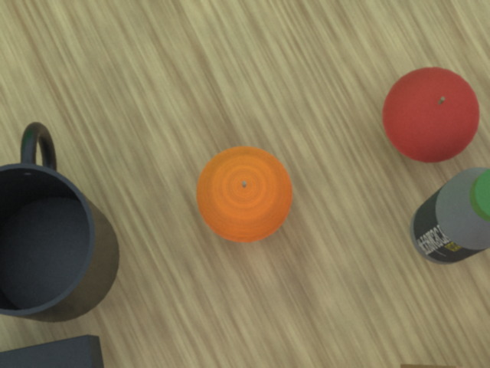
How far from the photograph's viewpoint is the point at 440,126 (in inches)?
23.61

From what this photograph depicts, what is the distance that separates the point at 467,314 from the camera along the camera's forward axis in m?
0.635

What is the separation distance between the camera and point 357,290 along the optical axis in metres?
0.638

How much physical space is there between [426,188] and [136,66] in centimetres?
23.0

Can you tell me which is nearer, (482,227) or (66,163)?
(482,227)

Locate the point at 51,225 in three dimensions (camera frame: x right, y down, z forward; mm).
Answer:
(-137, 29, 643)

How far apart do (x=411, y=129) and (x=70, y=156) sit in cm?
24.4

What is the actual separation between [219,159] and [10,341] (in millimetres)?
195

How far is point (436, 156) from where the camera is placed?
2.015 feet

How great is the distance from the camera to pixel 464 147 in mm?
618

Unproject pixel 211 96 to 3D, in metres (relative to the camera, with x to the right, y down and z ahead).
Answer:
(-0.024, -0.064, 0.665)

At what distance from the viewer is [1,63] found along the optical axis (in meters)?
0.670

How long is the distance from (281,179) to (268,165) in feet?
0.041

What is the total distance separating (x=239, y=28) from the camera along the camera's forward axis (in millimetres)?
675

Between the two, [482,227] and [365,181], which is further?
[365,181]

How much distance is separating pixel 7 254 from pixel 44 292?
38mm

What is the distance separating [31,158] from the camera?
563 mm

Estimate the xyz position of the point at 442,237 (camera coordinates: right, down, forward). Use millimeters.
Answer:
(123, 33, 562)

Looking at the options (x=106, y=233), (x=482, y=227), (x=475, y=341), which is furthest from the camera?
(x=475, y=341)

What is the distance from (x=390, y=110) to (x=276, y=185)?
96 millimetres

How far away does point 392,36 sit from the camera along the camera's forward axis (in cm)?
67.3

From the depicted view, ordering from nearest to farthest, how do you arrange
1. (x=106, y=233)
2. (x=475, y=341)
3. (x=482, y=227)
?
(x=482, y=227), (x=106, y=233), (x=475, y=341)

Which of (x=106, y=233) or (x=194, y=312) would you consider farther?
(x=194, y=312)
